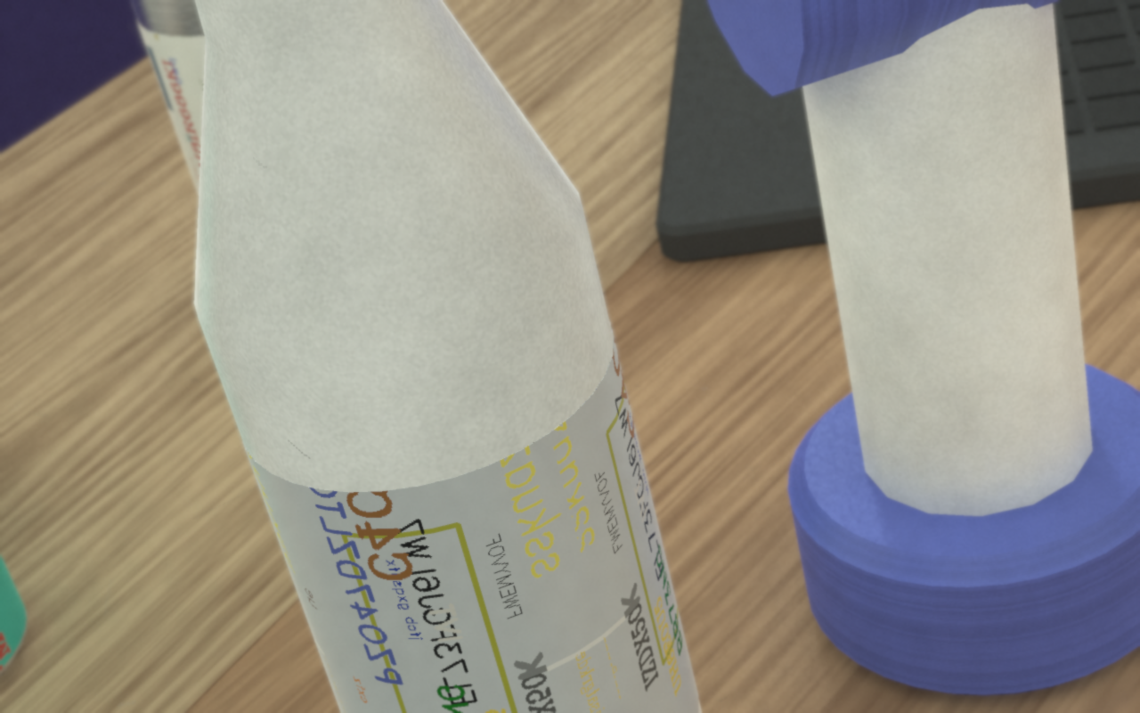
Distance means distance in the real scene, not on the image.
point (x=970, y=347)–point (x=1055, y=104) distance: 1.8in.
closer to viewer point (x=1055, y=104) vs point (x=366, y=405): Point (x=366, y=405).
camera depth of point (x=629, y=107): 25.5in.
point (x=1105, y=194) vs point (x=549, y=357) closest: Point (x=549, y=357).
measured distance point (x=995, y=395) to point (x=629, y=107): 11.8in.
3D distance between point (x=549, y=357) and point (x=366, y=405): 1.1in.
depth of point (x=995, y=395): 14.4in.
